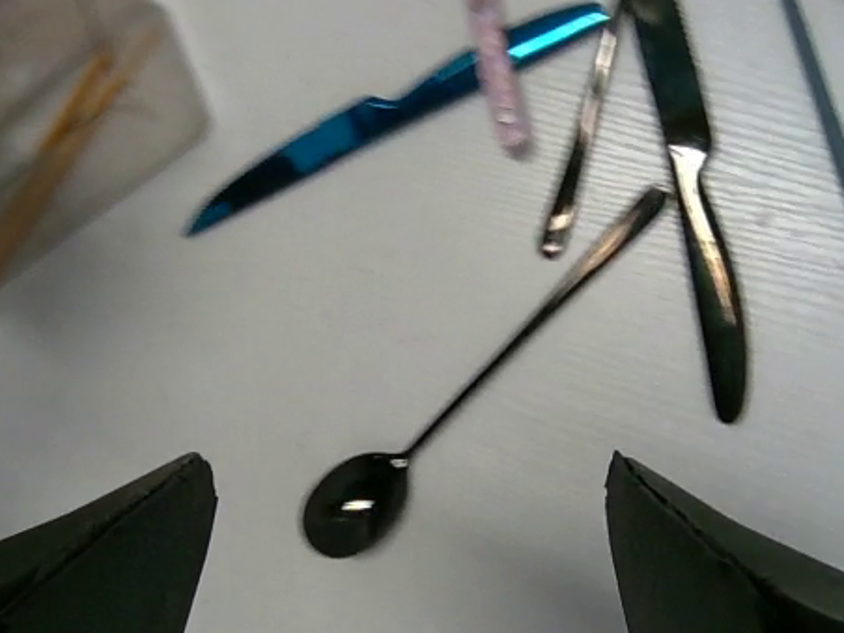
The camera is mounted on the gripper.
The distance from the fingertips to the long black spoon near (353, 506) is 17 cm.
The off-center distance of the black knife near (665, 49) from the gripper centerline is 9 cm right.
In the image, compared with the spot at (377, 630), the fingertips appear higher.
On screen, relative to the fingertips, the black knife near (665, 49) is higher.
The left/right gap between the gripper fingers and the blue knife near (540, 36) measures 5 cm right.
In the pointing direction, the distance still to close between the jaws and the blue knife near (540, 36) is 21 cm.
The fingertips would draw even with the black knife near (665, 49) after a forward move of 19 cm.
